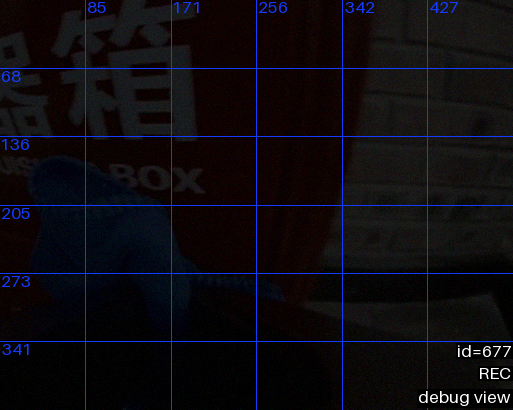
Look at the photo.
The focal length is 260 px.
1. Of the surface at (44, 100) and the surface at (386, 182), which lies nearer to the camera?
The surface at (44, 100) is nearer the lens.
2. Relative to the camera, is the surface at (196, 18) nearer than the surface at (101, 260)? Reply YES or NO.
YES
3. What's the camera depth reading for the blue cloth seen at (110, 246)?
I'd say 8.5 cm.
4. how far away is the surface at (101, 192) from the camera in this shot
I'd estimate 9.6 cm.
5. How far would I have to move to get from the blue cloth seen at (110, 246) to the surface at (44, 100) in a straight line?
My estimate is 6.0 cm.
